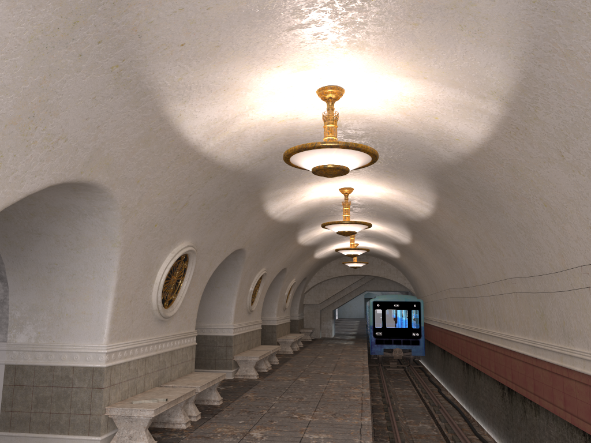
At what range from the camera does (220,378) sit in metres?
8.74

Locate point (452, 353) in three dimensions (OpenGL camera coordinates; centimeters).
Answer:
(461, -390, -1505)

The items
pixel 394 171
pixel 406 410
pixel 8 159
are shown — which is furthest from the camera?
pixel 406 410

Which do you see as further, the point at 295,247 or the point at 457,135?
the point at 295,247

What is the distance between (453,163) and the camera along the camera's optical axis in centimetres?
681

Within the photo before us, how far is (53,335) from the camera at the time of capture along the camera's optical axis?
6.20 m

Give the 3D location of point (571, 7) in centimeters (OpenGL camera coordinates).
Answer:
(168, 131, -313)

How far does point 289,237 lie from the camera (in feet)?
44.2

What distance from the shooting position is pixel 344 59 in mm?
4807

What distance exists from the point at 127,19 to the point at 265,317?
15.1 m

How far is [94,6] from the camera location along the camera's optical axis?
130 inches

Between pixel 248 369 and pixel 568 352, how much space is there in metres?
7.38

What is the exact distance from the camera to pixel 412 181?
8.62 meters

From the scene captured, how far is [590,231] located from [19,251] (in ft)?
20.7

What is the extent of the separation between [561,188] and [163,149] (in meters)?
4.08

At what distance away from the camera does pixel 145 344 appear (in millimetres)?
7113

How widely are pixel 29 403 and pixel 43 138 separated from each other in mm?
3758

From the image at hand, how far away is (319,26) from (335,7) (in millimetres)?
298

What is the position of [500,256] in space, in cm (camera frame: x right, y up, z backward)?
(333, -57, -830)

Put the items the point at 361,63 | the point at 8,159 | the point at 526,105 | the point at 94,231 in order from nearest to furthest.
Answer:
1. the point at 8,159
2. the point at 526,105
3. the point at 361,63
4. the point at 94,231

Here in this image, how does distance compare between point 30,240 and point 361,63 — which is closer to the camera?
point 361,63

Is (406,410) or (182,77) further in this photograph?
(406,410)

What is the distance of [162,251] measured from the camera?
711 centimetres
